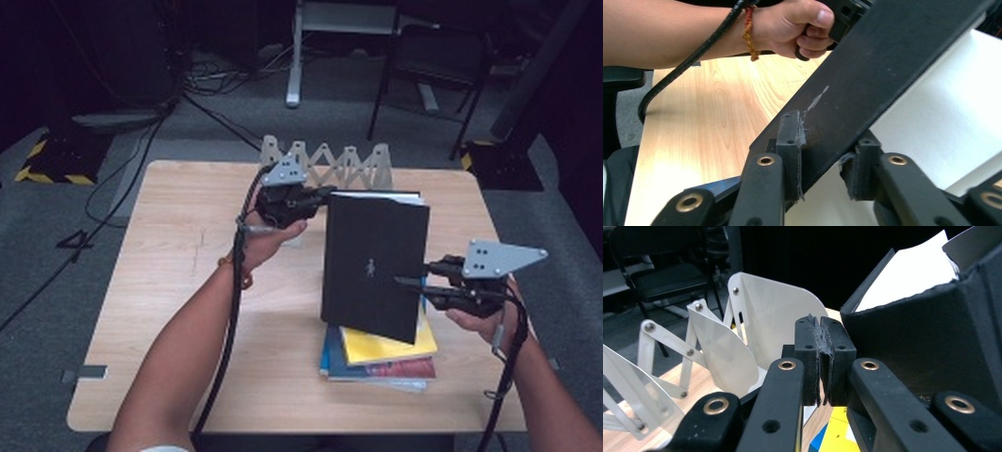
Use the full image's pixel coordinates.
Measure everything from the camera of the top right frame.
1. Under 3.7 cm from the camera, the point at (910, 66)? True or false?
false
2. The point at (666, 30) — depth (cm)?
It's 27.2 cm away.
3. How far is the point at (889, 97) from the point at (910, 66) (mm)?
My estimate is 15 mm.
